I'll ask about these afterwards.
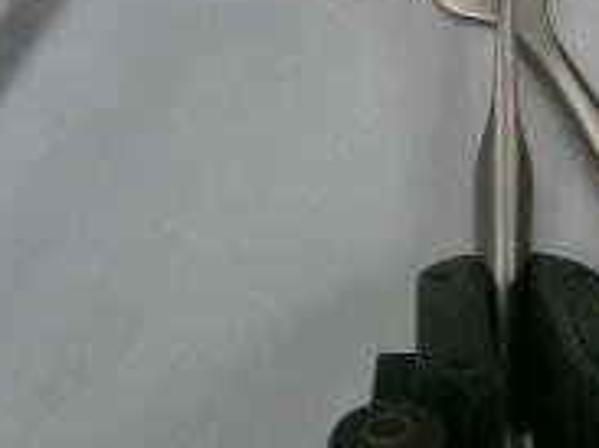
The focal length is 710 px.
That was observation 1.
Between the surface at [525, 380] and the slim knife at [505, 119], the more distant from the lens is the slim knife at [505, 119].
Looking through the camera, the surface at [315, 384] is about 115 mm away.
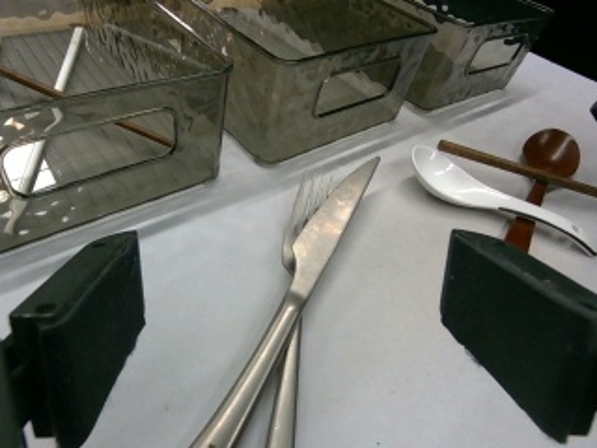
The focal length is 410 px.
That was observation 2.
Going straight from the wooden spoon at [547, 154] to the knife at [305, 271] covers 242 mm.
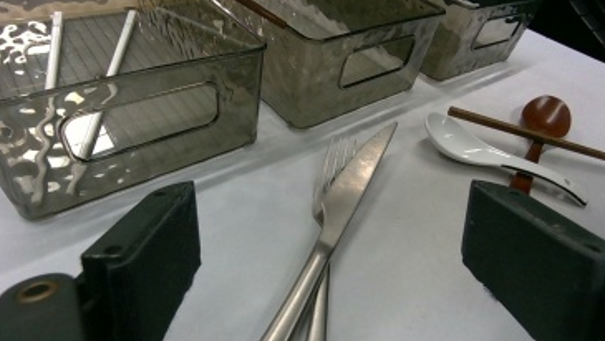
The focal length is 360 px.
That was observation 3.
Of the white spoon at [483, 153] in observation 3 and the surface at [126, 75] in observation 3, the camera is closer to the surface at [126, 75] in observation 3.
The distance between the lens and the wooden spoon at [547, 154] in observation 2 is 333 mm.
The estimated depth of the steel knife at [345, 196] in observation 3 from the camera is 221 mm.
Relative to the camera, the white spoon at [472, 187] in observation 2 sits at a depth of 290 mm.
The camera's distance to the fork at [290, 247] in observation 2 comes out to 228 mm.
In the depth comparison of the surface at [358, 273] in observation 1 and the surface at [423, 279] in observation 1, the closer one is the surface at [423, 279] in observation 1.
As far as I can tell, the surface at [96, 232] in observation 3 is 198 mm from the camera.
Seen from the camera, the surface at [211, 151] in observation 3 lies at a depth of 244 mm.
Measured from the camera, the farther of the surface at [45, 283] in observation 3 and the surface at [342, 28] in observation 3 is the surface at [342, 28] in observation 3.
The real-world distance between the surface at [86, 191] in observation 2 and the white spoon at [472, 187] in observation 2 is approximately 246 mm.
